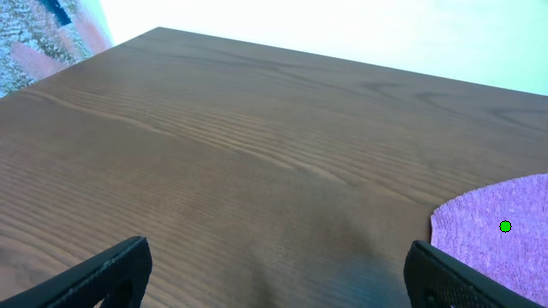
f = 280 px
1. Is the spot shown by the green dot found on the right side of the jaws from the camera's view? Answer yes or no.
Yes
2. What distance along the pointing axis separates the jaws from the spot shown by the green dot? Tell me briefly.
About 14.7 centimetres along the axis.
